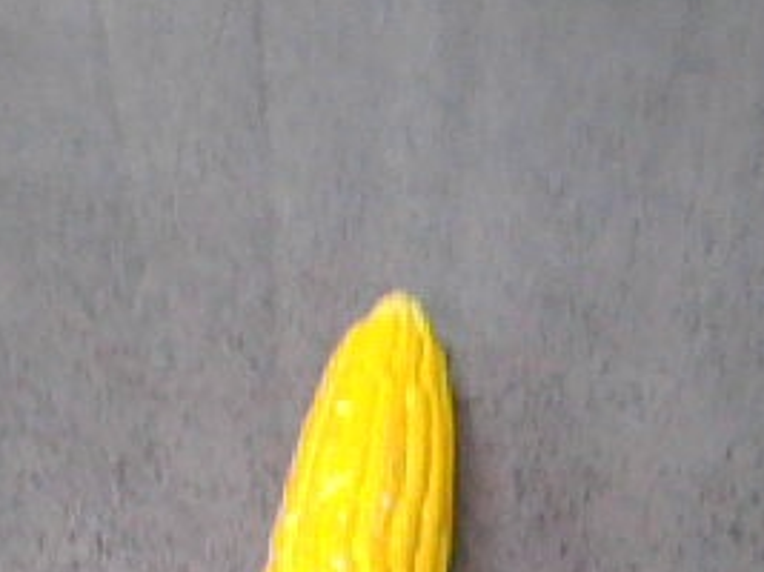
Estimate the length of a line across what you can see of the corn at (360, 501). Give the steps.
Actual size ≈ 5.0 cm
Endpoints: (284, 497), (455, 508)
Size in pixels = √((455 - 284)² + (508 - 497)²) = 171 px
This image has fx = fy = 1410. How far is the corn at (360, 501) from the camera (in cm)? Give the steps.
Depth = focal length · actual size / size in pixels = 1410 · 5.0 / 171 = 41.2 cm
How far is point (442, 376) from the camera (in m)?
0.448
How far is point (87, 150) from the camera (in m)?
0.631
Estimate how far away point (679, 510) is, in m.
0.444
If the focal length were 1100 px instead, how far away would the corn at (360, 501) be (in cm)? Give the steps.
Depth = focal length · actual size / size in pixels = 1100 · 5.0 / 171 = 32.2 cm
